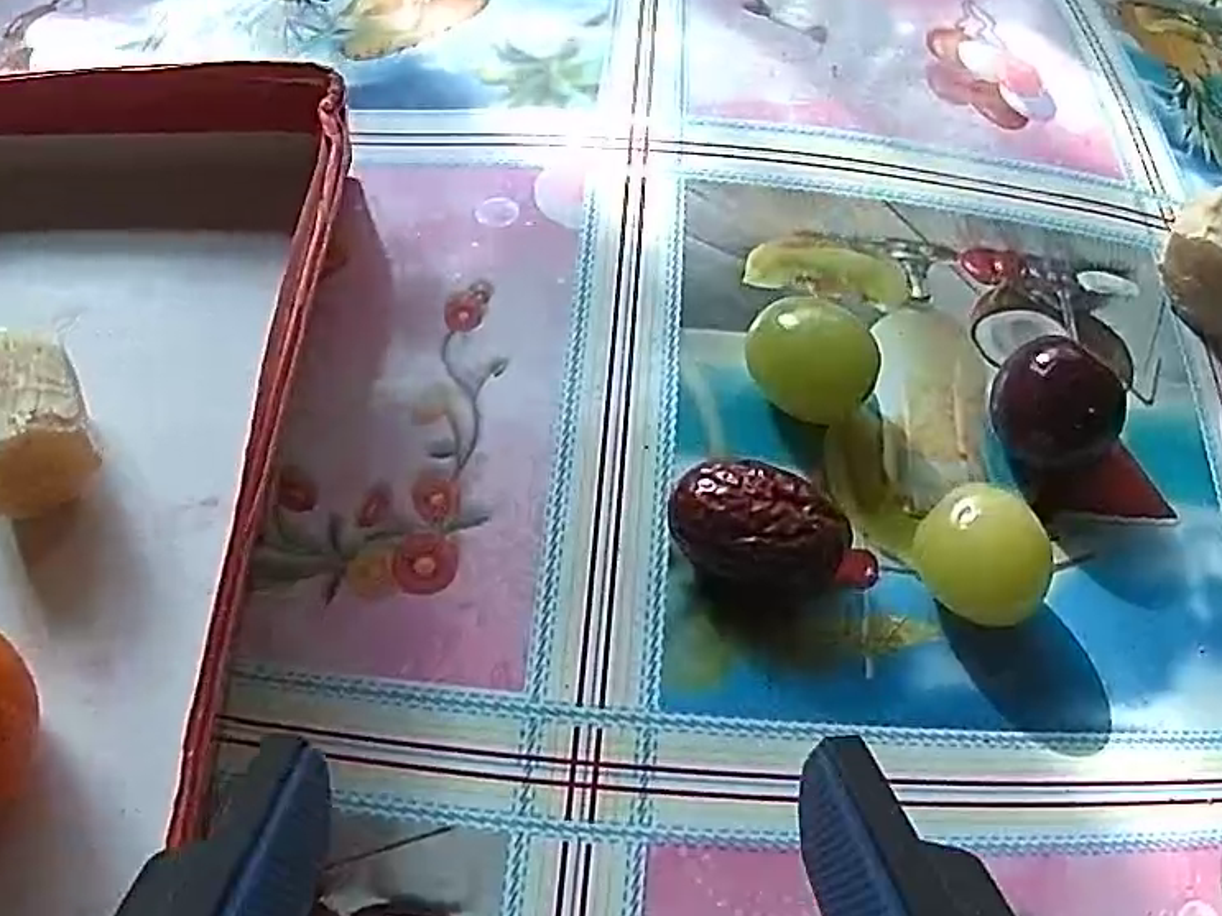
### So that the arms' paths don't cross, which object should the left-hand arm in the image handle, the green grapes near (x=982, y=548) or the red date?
The red date.

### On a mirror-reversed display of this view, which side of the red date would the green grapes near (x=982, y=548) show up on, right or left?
Left.

